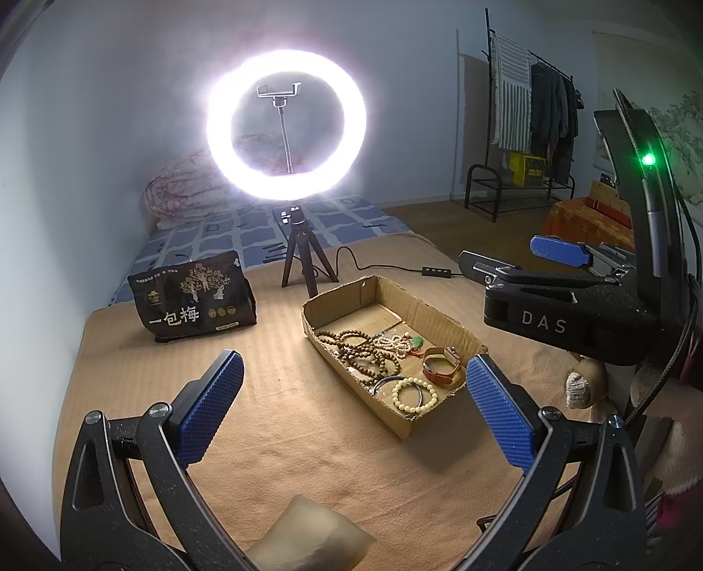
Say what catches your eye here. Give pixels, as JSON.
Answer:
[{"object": "tan blanket", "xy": [176, 387]}]

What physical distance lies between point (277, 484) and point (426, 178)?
2.106 m

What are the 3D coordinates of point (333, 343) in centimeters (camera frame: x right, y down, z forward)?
(-2.9, 10.0, 40.3)

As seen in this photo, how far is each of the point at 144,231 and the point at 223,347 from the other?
87.4cm

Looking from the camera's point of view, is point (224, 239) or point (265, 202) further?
point (265, 202)

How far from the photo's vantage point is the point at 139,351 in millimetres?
397

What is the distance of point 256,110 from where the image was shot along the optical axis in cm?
34.9

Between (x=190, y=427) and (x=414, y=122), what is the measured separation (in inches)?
80.75

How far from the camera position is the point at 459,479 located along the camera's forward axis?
0.233 metres

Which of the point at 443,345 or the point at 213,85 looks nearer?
the point at 443,345

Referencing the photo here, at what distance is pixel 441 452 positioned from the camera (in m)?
0.267

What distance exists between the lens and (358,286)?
48.2cm

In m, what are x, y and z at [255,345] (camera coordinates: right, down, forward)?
(-0.166, 0.115, 0.433)

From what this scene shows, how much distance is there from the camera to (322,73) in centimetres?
32.6

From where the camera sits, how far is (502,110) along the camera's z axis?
1419mm

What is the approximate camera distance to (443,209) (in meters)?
1.924

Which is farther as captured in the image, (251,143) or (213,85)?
(213,85)

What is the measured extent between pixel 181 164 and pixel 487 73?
93.26 inches
